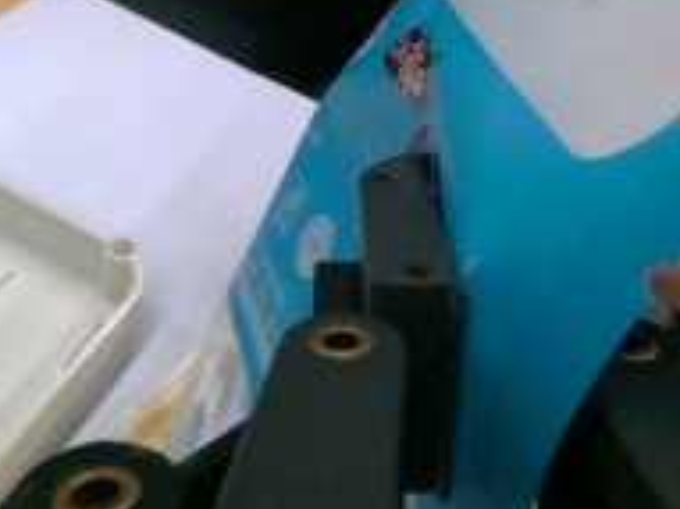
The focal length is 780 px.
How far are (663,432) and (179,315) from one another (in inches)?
15.48

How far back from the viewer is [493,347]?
80 millimetres

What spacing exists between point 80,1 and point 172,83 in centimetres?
11.3

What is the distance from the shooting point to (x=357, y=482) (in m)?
0.058

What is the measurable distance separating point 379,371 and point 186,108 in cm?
50.7

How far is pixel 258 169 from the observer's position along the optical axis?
53.2 cm

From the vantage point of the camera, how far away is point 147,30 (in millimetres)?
596

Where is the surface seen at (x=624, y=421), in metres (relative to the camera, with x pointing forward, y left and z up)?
(0.064, -0.024, -0.014)

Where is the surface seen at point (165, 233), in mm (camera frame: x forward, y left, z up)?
(472, 106, 13)

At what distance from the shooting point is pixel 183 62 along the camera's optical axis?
583mm

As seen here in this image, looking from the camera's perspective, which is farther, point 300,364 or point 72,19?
point 72,19

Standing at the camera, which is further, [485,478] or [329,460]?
[485,478]

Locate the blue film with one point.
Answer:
(599, 190)

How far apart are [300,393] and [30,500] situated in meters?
0.022

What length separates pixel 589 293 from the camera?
71mm

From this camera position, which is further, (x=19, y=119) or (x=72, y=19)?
(x=72, y=19)

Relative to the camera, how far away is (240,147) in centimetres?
54.1

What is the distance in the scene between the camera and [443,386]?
8.3 cm
